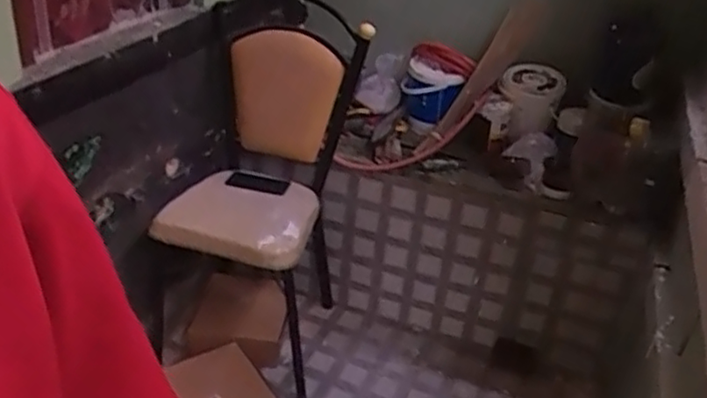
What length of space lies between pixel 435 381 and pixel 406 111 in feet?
2.552

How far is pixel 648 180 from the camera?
1.659 meters

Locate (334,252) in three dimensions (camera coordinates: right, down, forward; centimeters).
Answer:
(-5.8, 16.6, 211.5)

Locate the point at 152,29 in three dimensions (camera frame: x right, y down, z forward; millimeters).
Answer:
(-443, -374, 1511)

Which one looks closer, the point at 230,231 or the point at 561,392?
the point at 230,231

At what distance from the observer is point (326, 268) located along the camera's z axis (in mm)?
2147

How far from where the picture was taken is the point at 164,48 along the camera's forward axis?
4.999ft

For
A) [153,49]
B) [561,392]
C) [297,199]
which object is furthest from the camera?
[561,392]

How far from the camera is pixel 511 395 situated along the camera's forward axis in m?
2.034

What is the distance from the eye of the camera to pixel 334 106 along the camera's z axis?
177.5cm

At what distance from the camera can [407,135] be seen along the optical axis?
1.966 m

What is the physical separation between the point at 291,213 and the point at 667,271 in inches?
35.82

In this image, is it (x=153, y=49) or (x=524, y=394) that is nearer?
(x=153, y=49)

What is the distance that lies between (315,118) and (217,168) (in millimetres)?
333

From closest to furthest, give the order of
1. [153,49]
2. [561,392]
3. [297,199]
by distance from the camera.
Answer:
[153,49]
[297,199]
[561,392]

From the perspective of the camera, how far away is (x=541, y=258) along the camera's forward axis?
1.892m

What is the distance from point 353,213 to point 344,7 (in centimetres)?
59.2

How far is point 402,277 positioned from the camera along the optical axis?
2.085 meters

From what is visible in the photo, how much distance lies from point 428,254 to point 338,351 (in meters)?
0.395

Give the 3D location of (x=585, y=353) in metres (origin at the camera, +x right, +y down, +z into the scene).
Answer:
(0.656, 0.438, 1.942)

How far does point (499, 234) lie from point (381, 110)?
50.3 centimetres

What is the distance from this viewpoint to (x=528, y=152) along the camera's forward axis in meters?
1.821

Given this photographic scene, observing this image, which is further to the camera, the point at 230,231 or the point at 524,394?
the point at 524,394
